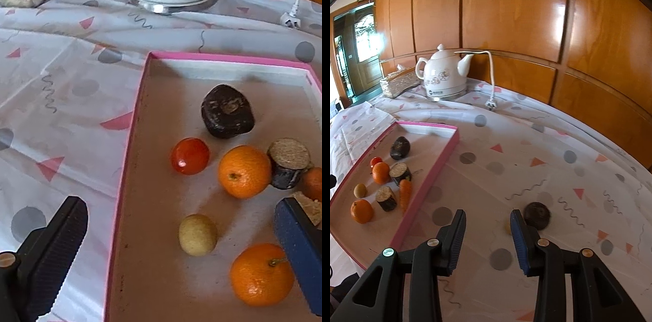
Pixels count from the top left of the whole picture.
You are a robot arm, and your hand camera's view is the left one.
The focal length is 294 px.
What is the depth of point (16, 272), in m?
0.061
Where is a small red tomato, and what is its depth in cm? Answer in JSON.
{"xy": [189, 155], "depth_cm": 22.1}
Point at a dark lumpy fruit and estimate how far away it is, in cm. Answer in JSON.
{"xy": [226, 110], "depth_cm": 25.5}
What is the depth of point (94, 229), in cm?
19.6
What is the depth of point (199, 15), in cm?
43.3
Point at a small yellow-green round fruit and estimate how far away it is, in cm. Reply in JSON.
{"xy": [197, 233], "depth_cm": 17.5}
